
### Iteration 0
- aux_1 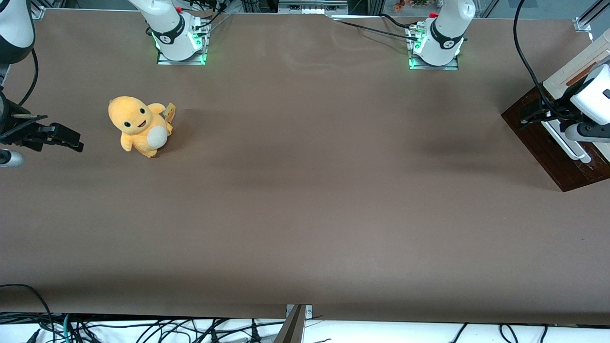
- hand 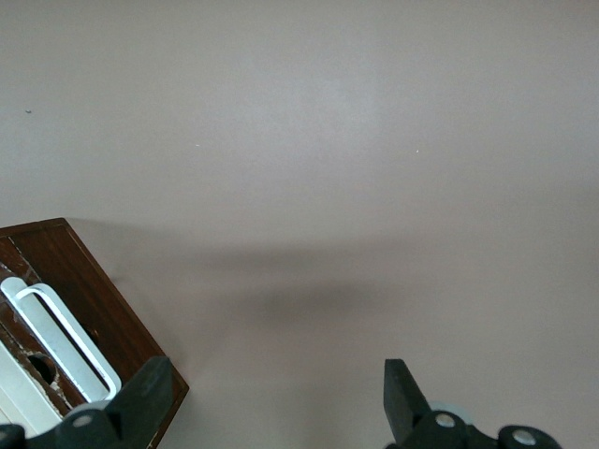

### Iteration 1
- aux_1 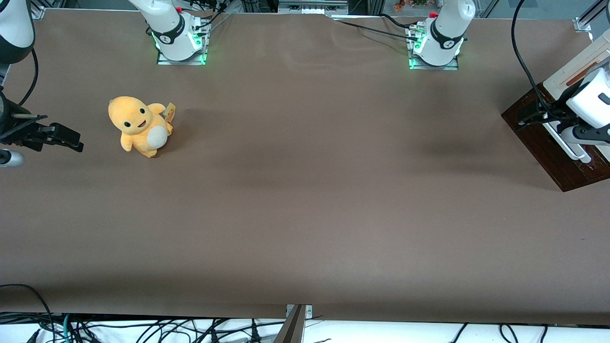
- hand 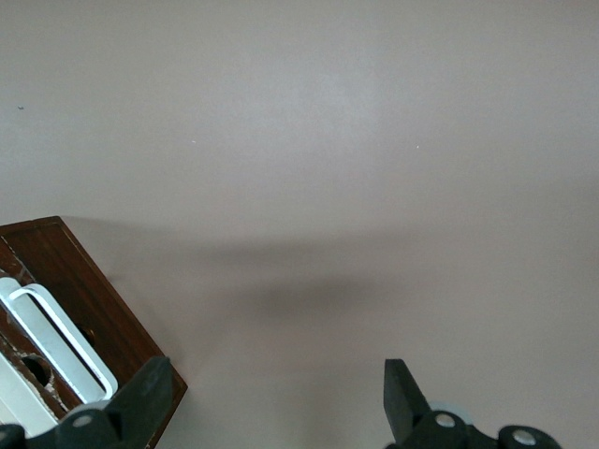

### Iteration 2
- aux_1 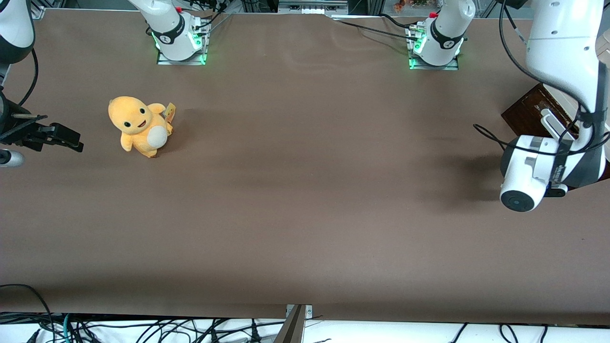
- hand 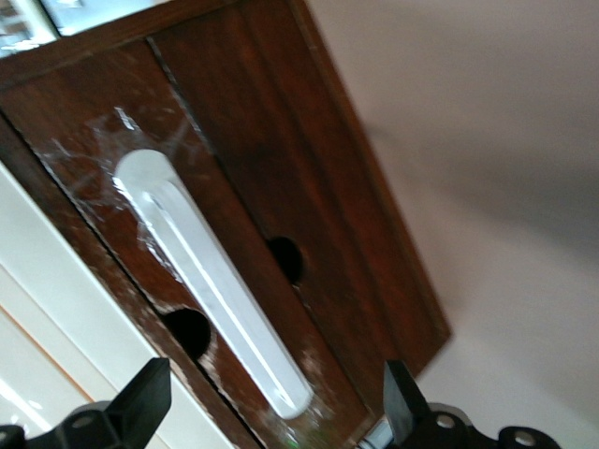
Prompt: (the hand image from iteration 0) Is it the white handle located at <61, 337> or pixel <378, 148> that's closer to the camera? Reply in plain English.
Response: The white handle located at <61, 337> is nearer.

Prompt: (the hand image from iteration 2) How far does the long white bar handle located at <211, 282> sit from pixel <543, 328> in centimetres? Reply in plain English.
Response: I'd say 25.0 centimeters.

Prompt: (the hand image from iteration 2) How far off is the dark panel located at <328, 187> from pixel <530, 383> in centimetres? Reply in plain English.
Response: About 25.9 centimeters, straight-line.

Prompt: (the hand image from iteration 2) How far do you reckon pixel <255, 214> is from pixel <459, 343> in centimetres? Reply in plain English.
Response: I'd say 27.5 centimeters.

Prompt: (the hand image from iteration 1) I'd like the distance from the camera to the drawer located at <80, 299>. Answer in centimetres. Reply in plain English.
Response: Its depth is about 52.0 centimeters.

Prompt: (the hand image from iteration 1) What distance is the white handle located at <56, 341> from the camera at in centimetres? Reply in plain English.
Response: I'd say 43.4 centimeters.

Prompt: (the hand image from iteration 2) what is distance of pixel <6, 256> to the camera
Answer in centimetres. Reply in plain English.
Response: Roughly 19.2 centimeters from the viewpoint.

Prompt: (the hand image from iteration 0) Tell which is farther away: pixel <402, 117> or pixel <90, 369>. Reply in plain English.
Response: The farther one is pixel <402, 117>.

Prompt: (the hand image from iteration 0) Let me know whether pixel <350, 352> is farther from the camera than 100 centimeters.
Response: no

